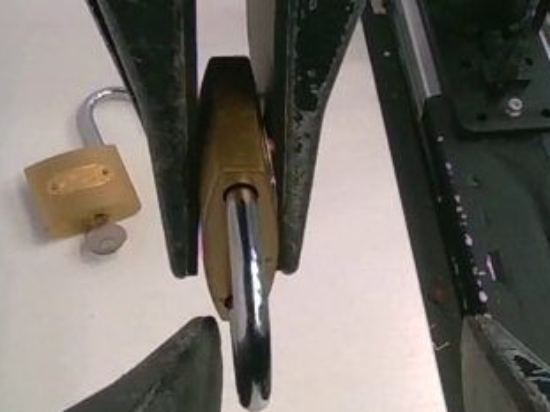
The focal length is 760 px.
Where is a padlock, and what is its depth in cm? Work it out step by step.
Pixel: (84, 188)
Edges: (26, 181), (124, 169)
Size in the image = √((124 - 26)² + (181 - 169)²) = 99 px
Real size ≈ 4.8 cm
Depth = focal length × real size / size in the image = 760 × 4.8 / 99 = 36.8 cm
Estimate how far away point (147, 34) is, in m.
0.11
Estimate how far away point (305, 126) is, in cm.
12.9
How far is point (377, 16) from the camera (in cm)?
49.0
